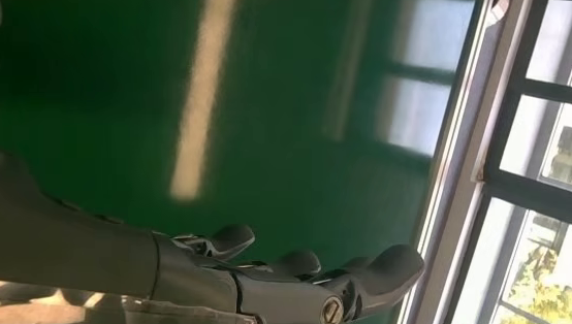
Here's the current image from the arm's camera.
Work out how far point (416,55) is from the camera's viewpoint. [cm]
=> 62.2 centimetres
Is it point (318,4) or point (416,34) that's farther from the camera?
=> Point (416,34)
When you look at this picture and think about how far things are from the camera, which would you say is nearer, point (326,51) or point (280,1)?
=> Point (280,1)
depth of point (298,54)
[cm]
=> 46.4 centimetres
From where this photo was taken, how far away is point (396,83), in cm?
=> 60.9 centimetres
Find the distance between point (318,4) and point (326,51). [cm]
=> 5.2 centimetres
